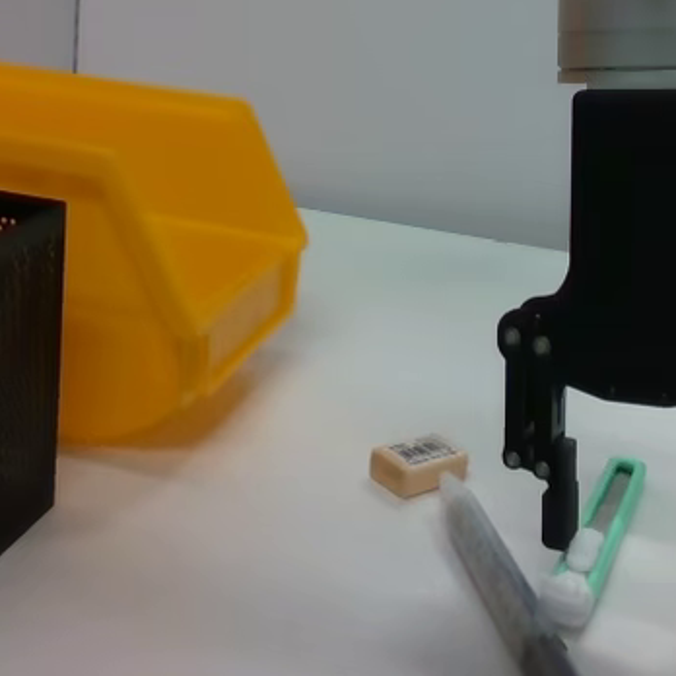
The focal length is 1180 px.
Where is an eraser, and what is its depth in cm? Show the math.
Position in the image: (420, 469)
Endpoints: (370, 477), (467, 457)
Size in pixels = √((467 - 370)² + (477 - 457)²) = 99 px
True size ≈ 3.8 cm
Depth = focal length · true size / size in pixels = 1180 · 3.8 / 99 = 45.3 cm
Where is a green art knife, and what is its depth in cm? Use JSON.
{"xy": [601, 519], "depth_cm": 43.4}
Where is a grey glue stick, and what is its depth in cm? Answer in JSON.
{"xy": [498, 577], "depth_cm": 37.9}
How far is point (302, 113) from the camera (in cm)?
86.9
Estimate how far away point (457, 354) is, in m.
0.599
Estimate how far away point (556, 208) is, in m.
0.858
